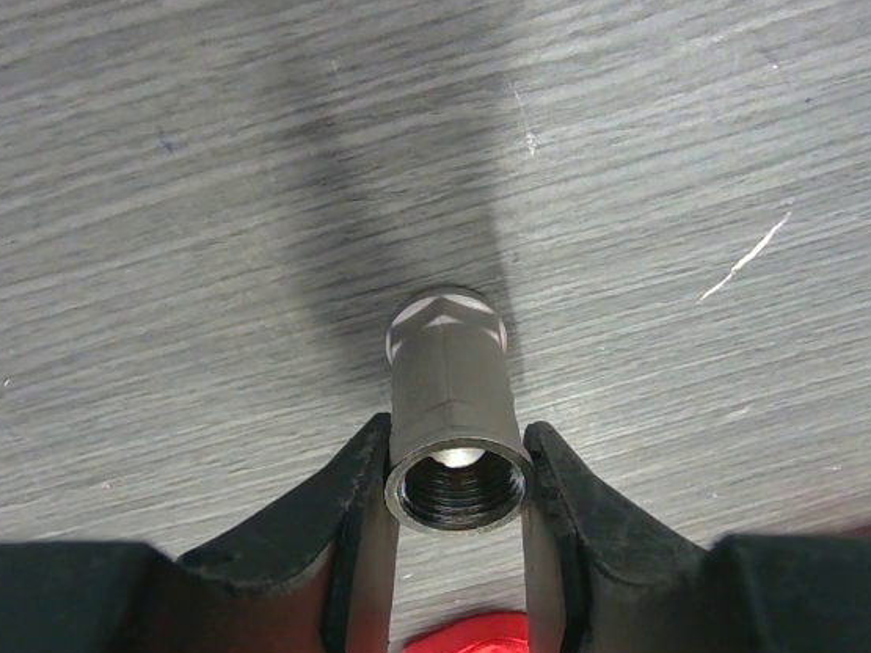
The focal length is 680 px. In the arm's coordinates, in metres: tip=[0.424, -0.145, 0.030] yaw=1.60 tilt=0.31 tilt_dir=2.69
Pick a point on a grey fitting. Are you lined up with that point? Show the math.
Grey fitting: pixel (459, 477)
Going straight down, the gripper lands at: (454, 433)
Gap right in the picture: about -0.002 m
Gap up in the picture: about 0.007 m, ignoring height (the point only appears below the landing spot because of the viewpoint)
Picture right, in the arm's axes = (cos(yaw), sin(yaw)) = (cos(1.60), sin(1.60)) = (-0.029, 1.000)
Picture up, in the arm's axes = (-sin(yaw), cos(yaw)) = (-1.000, -0.029)
Move = gap right * picture right + gap up * picture up = -0.002 * (-0.029, 1.000) + 0.007 * (-1.000, -0.029) = (-0.007, -0.002) m
Target = tip + move = (0.424, -0.145) + (-0.007, -0.002) = (0.417, -0.147) m
Distance to move = sqrt((-0.007)^2 + (-0.002)^2) = 0.007 m
Lined up (within 0.02 m)? 0.007 < 0.02, so yes
